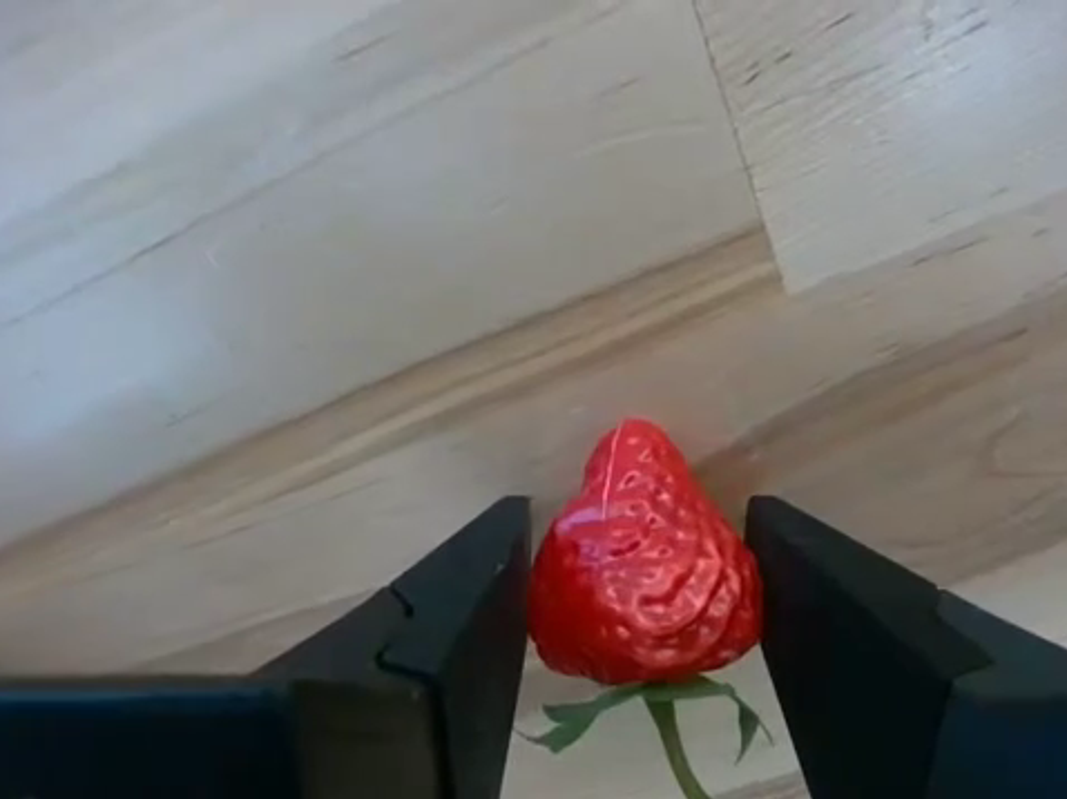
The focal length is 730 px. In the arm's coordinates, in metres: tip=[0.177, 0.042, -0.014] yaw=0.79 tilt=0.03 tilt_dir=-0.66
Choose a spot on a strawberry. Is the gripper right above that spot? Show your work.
Strawberry: pixel (646, 561)
Spot straight below the gripper: (652, 534)
Gap right in the picture ~ -0.002 m
Gap up in the picture ~ 0.006 m, ignoring height (the point only appears below the landing spot because of the viewpoint)
Picture right, in the arm's axes = (cos(yaw), sin(yaw)) = (cos(0.79), sin(0.79)) = (0.704, 0.710)
Picture up, in the arm's axes = (-sin(yaw), cos(yaw)) = (-0.710, 0.704)
Move = gap right * picture right + gap up * picture up = -0.002 * (0.704, 0.710) + 0.006 * (-0.710, 0.704) = (-0.006, 0.003) m
New position = tip + move = (0.177, 0.042) + (-0.006, 0.003) = (0.171, 0.045) m
Distance to move = sqrt((-0.006)**2 + 0.003**2) = 0.007 m
Lined up (within 0.02 m)? 0.007 < 0.02, so yes
